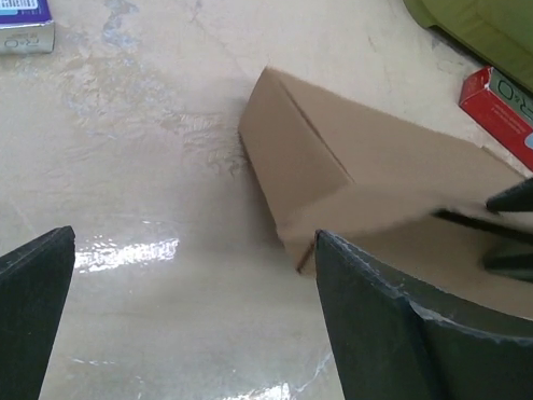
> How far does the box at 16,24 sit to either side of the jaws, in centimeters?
I'd say 13.3 cm left.
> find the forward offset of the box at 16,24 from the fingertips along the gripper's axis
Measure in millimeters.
Around 196 mm to go.
